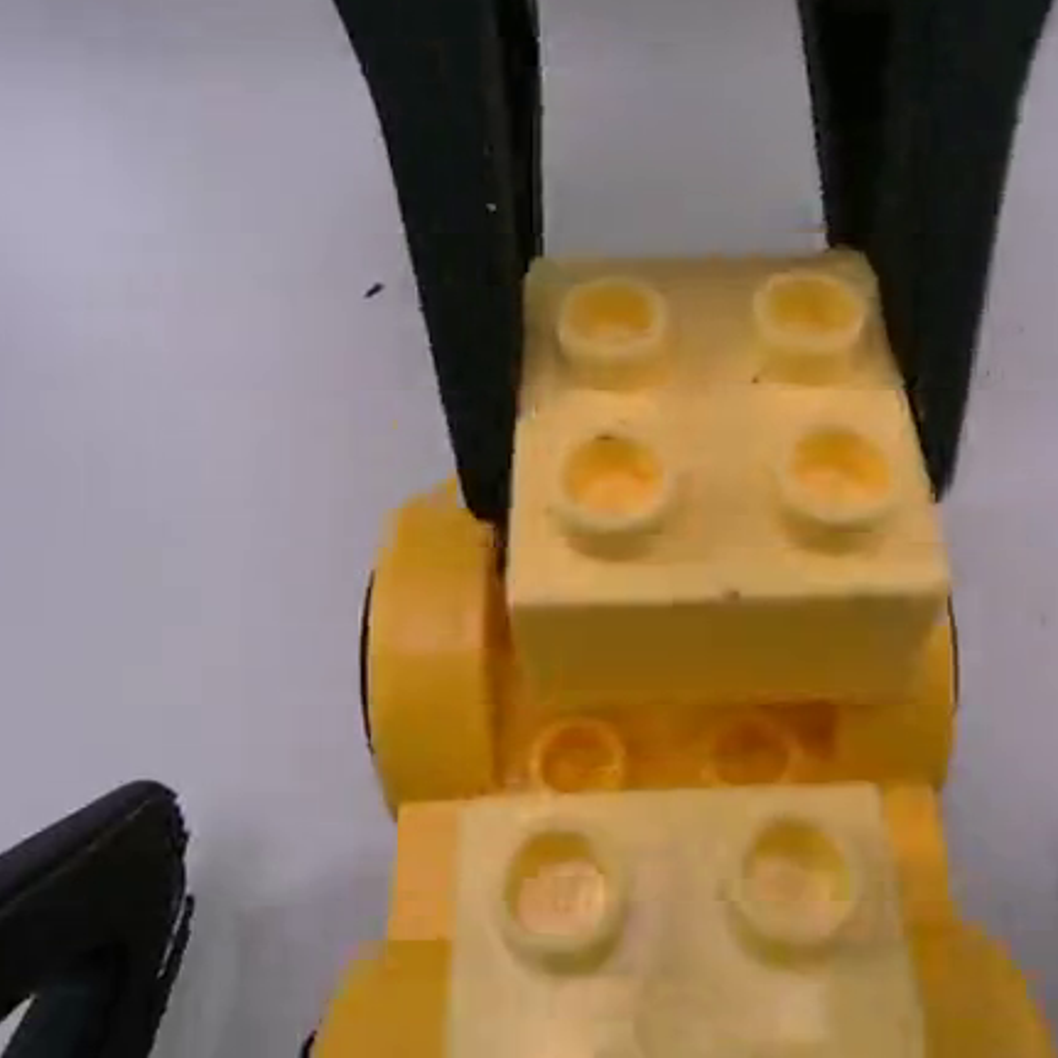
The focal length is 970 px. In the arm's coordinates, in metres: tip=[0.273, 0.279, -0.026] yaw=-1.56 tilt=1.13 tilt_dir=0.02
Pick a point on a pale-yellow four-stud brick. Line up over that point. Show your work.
Pale-yellow four-stud brick: pixel (727, 506)
Going straight down, the gripper lands at: (643, 833)
Error right in the image ≈ 0.007 m
Error up in the image ≈ 0.010 m
Image right, in the arm's axes = (cos(yaw), sin(yaw)) = (cos(-1.56), sin(-1.56)) = (0.011, -1.000)
Image up, in the arm's axes = (-sin(yaw), cos(yaw)) = (1.000, 0.011)
Move = error right × image right + error up × image up = 0.007 × (0.011, -1.000) + 0.010 × (1.000, 0.011) = (0.010, -0.007) m
Target = tip + move = (0.273, 0.279) + (0.010, -0.007) = (0.283, 0.272) m
Length of the move = √(0.010² + (-0.007)²) = 0.012 m
Already lined up (within 0.02 m)? 0.012 < 0.02, so yes
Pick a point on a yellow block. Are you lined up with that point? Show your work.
Yellow block: pixel (727, 644)
Going straight down, the gripper lands at: (643, 833)
Error right in the image ≈ 0.007 m
Error up in the image ≈ 0.003 m
Image right, in the arm's axes = (cos(yaw), sin(yaw)) = (cos(-1.56), sin(-1.56)) = (0.011, -1.000)
Image up, in the arm's axes = (-sin(yaw), cos(yaw)) = (1.000, 0.011)
Move = error right × image right + error up × image up = 0.007 × (0.011, -1.000) + 0.003 × (1.000, 0.011) = (0.003, -0.007) m
Target = tip + move = (0.273, 0.279) + (0.003, -0.007) = (0.276, 0.272) m
Length of the move = √(0.003² + (-0.007)²) = 0.008 m
Lined up (within 0.02 m)? 0.008 < 0.02, so yes
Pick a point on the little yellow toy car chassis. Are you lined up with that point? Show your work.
Little yellow toy car chassis: pixel (433, 654)
Going straight down, the gripper lands at: (643, 833)
Error right in the image ≈ -0.020 m
Error up in the image ≈ 0.011 m
Image right, in the arm's axes = (cos(yaw), sin(yaw)) = (cos(-1.56), sin(-1.56)) = (0.011, -1.000)
Image up, in the arm's axes = (-sin(yaw), cos(yaw)) = (1.000, 0.011)
Move = error right × image right + error up × image up = -0.020 × (0.011, -1.000) + 0.011 × (1.000, 0.011) = (0.011, 0.020) m
Target = tip + move = (0.273, 0.279) + (0.011, 0.020) = (0.284, 0.299) m
Length of the move = √(0.011² + 0.020²) = 0.023 m
Lined up (within 0.02 m)? 0.023 ≥ 0.02, so no
